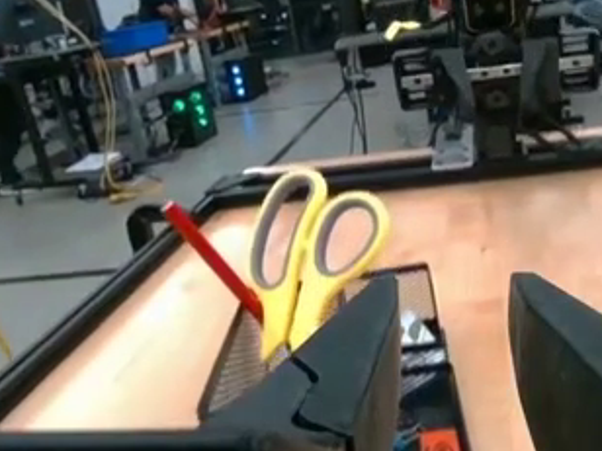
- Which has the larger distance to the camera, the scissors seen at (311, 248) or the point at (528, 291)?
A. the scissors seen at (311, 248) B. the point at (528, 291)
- A.
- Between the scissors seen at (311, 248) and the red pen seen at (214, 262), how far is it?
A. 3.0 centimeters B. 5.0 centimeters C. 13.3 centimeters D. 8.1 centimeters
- B.
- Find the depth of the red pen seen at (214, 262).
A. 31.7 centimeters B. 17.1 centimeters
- A.
